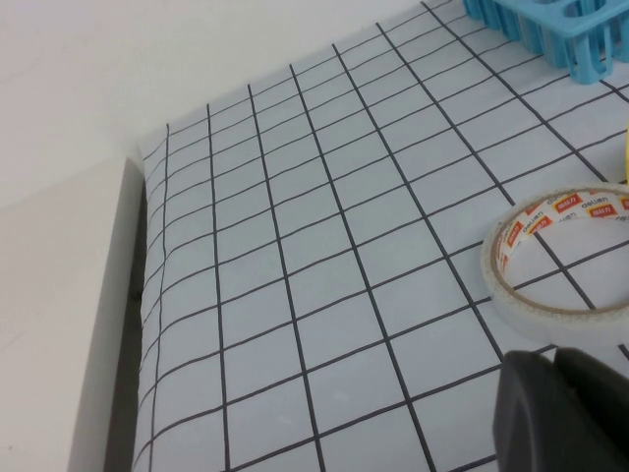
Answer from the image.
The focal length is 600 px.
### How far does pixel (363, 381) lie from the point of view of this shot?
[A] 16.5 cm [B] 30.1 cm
B

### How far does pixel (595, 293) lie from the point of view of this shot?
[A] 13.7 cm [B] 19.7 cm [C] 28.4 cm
C

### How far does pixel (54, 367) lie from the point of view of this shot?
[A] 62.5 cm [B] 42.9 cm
B

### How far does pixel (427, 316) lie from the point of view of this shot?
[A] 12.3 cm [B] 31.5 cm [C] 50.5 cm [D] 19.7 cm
B

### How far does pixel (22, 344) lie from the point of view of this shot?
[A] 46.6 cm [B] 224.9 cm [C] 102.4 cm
A

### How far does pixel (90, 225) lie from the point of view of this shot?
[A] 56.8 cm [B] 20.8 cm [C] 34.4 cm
A

